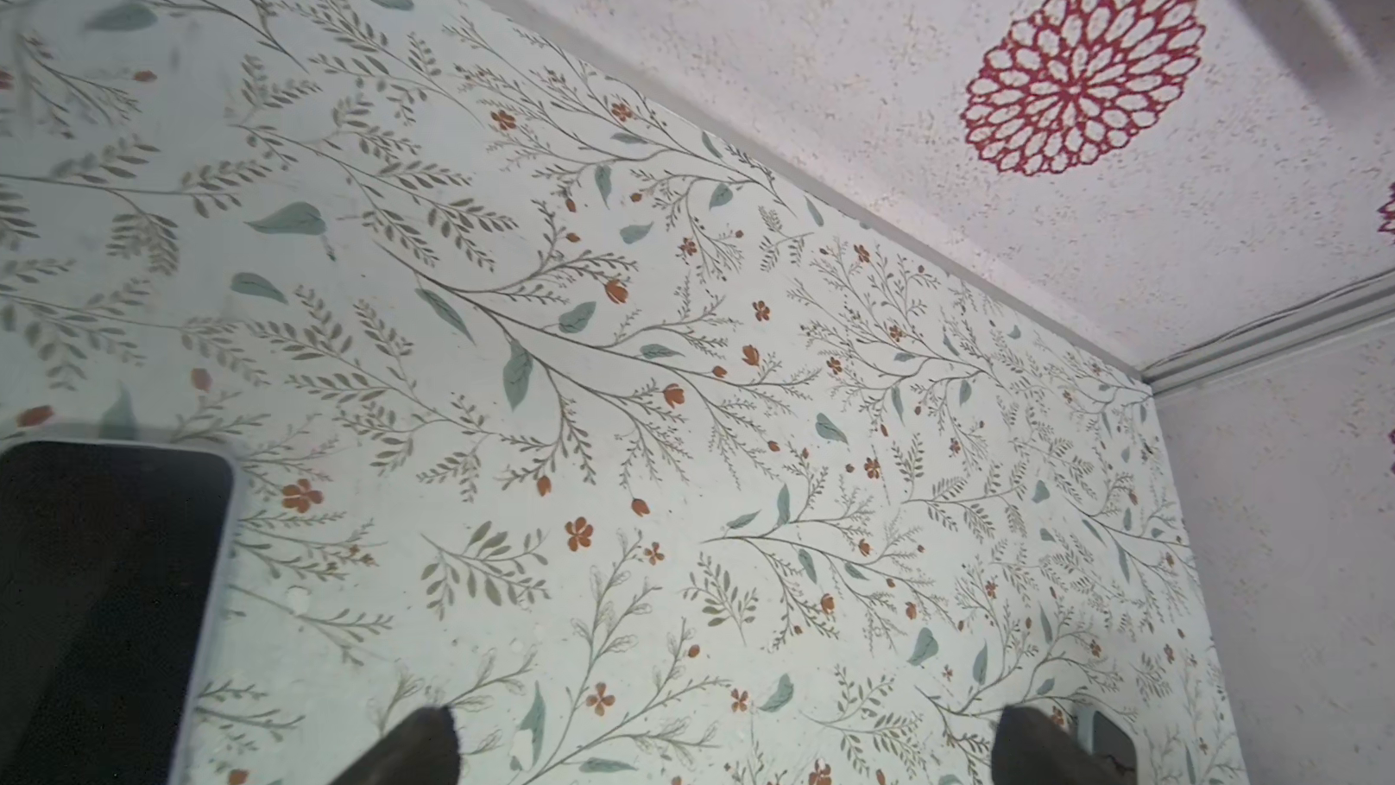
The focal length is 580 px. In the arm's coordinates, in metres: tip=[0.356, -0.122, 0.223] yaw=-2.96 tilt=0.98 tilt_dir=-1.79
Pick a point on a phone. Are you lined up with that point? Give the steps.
Phone: pixel (81, 594)
Spot straight below the gripper: (475, 703)
Error right in the image ≈ -0.142 m
Error up in the image ≈ 0.035 m
Image right, in the arm's axes = (cos(yaw), sin(yaw)) = (cos(-2.96), sin(-2.96)) = (-0.984, -0.181)
Image up, in the arm's axes = (-sin(yaw), cos(yaw)) = (0.181, -0.984)
Move = error right * image right + error up * image up = -0.142 * (-0.984, -0.181) + 0.035 * (0.181, -0.984) = (0.146, -0.009) m
Target = tip + move = (0.356, -0.122) + (0.146, -0.009) = (0.502, -0.131) m
Length of the move = sqrt(0.146^2 + (-0.009)^2) = 0.146 m
Lined up (within 0.02 m)? 0.146 >= 0.02, so no
